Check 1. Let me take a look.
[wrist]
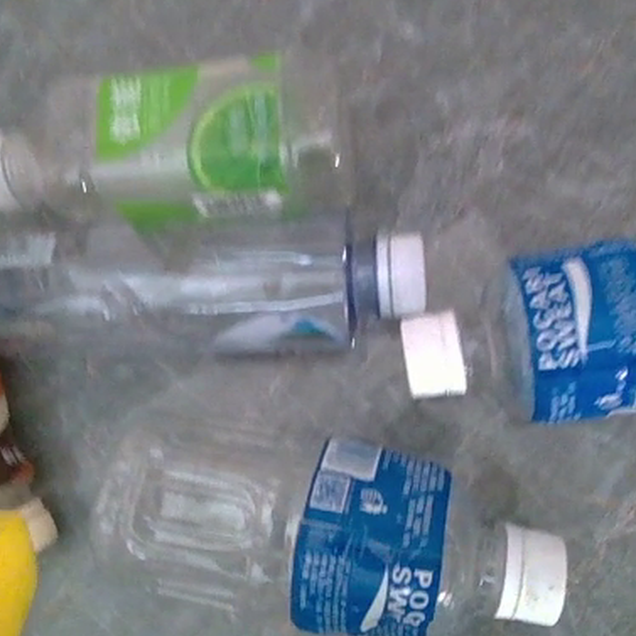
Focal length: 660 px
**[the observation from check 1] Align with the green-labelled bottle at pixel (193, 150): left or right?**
left

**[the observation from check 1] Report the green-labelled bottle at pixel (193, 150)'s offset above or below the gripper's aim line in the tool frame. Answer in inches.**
up 0.5

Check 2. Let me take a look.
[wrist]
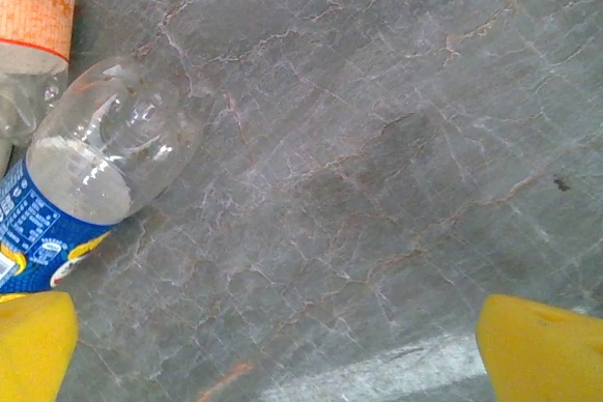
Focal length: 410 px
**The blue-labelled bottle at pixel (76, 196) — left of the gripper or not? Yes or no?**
Yes.

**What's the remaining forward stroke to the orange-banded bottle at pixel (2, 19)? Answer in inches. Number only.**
5.3

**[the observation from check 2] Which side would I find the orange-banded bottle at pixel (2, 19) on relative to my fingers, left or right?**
left

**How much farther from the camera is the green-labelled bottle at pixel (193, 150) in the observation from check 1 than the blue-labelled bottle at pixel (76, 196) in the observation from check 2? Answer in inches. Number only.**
2.7

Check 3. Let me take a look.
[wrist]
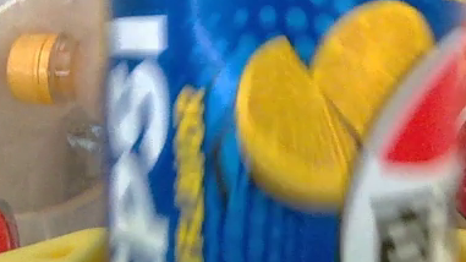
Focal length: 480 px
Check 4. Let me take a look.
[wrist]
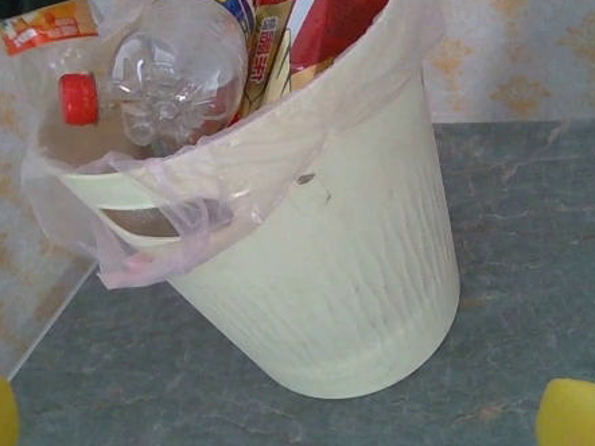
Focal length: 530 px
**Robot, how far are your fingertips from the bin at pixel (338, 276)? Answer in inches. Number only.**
10.0

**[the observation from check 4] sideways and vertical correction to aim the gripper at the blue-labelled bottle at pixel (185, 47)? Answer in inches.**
left 1.7, then up 1.3

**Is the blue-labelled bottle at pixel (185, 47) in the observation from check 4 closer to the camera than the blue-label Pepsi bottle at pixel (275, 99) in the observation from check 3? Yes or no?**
No.

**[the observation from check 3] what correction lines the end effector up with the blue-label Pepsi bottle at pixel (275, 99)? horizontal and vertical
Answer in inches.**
left 0.0, then up 1.6

